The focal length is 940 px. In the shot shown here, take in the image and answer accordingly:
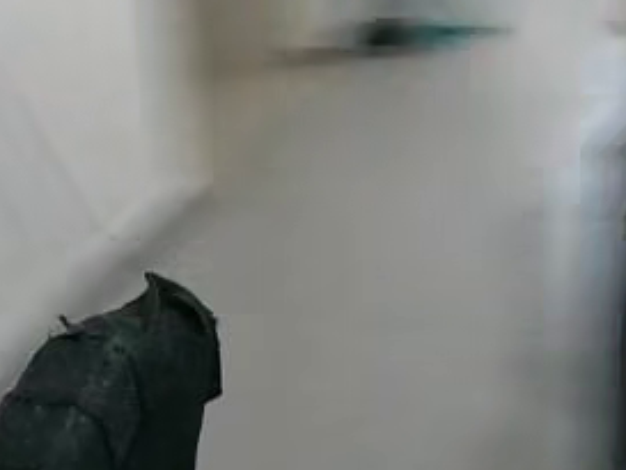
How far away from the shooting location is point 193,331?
9.7 centimetres

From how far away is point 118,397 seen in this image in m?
0.08

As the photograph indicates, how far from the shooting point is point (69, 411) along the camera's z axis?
7.6 cm

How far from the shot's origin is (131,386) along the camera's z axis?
82 millimetres
